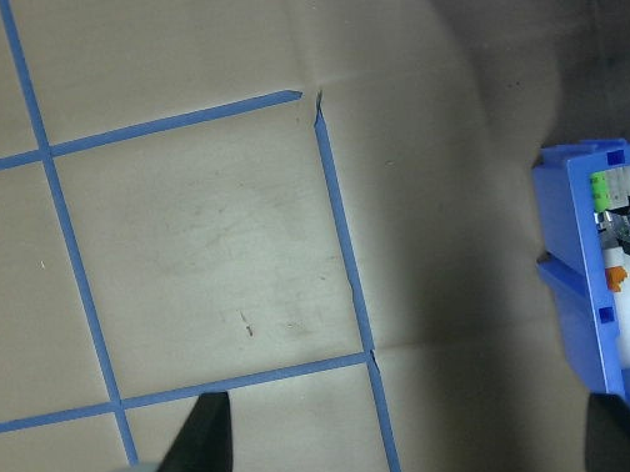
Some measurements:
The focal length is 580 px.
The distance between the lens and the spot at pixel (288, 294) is 0.512 metres.
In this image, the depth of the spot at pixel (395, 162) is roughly 0.483 metres.
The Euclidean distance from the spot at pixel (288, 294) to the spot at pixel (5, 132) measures 0.282 metres.
